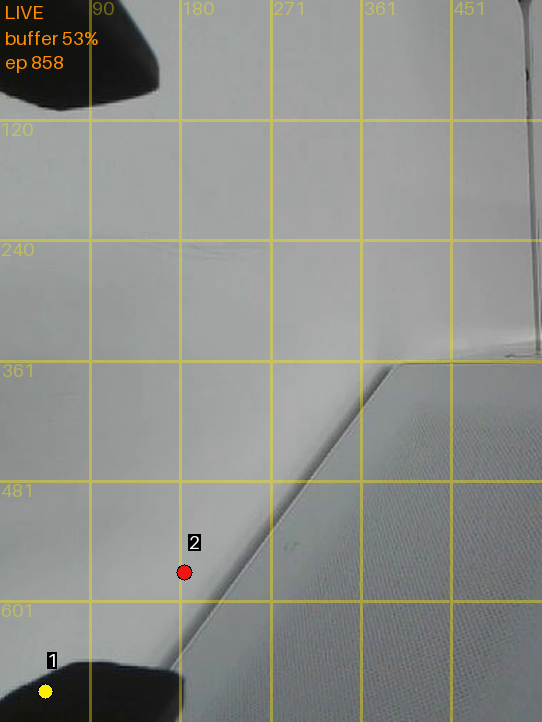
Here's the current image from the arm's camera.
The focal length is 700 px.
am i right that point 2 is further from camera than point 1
Yes.

